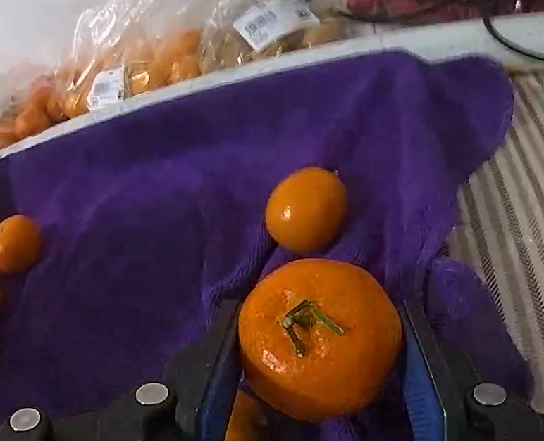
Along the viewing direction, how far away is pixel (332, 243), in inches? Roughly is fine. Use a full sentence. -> In this image, the depth of pixel (332, 243) is roughly 7 inches.
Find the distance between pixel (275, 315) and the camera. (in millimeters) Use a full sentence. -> Pixel (275, 315) has a depth from the camera of 102 millimeters.
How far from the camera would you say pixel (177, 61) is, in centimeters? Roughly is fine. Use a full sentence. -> In this image, the depth of pixel (177, 61) is roughly 32 centimeters.
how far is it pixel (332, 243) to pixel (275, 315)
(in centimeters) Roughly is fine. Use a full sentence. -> distance from pixel (332, 243) to pixel (275, 315) is roughly 8 centimeters
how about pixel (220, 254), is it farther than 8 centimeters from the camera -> yes
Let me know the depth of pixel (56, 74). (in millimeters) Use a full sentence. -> Pixel (56, 74) has a depth from the camera of 425 millimeters.
